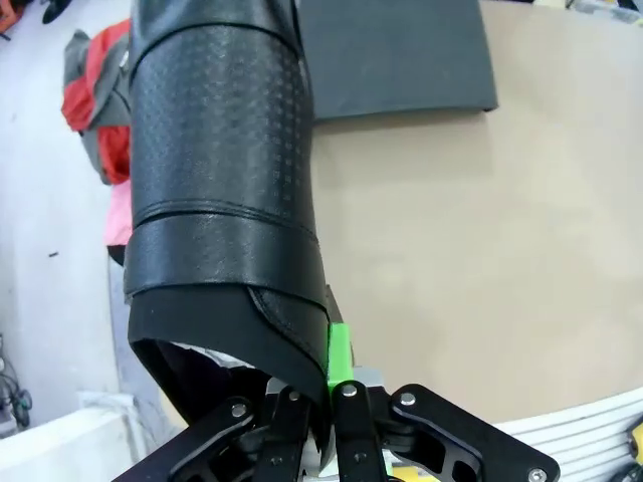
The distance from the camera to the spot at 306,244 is eleven centimetres.
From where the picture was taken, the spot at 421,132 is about forty-three centimetres away.
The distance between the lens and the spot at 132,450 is one hundred thirty-eight centimetres.
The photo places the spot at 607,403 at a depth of forty-seven centimetres.
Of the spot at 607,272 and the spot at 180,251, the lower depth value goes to the spot at 180,251.
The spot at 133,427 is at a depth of one hundred forty centimetres.
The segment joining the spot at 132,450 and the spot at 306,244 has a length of one hundred eighty-four centimetres.
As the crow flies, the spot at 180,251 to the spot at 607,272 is fifty centimetres.
